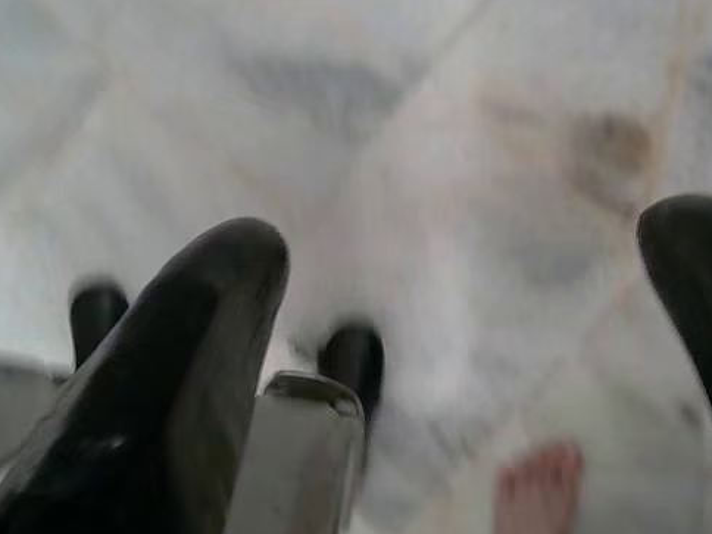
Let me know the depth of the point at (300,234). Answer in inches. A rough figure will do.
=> Along the camera's viewing axis, the point at (300,234) is 26 in out.
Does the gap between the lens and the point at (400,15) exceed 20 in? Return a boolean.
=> True
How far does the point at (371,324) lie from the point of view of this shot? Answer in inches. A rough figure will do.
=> From the viewpoint of this photo, the point at (371,324) is 26 in away.
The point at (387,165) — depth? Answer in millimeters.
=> The distance from the camera to the point at (387,165) is 658 mm.
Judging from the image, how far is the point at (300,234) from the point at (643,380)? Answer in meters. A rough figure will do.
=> The segment joining the point at (300,234) and the point at (643,380) has a length of 0.41 m.
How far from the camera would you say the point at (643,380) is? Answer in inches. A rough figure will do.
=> The range from the camera to the point at (643,380) is 25 in.
